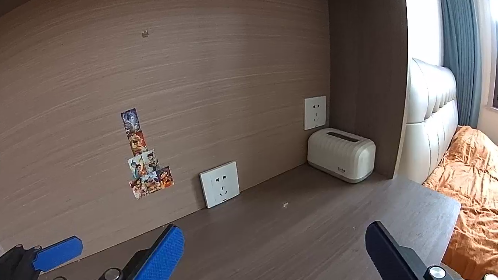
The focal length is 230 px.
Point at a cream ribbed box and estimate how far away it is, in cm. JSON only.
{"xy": [341, 155], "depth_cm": 52.6}
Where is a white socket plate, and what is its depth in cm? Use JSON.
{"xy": [220, 189], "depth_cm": 47.4}
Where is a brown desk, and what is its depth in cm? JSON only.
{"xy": [293, 253], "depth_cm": 35.3}
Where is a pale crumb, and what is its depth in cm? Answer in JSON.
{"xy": [284, 205], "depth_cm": 47.6}
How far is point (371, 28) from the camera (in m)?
0.44
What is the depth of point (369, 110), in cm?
53.8
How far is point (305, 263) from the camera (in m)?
0.33
